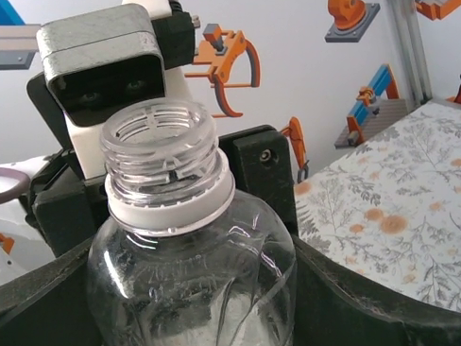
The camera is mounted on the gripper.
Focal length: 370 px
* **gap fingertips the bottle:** 5.7 centimetres.
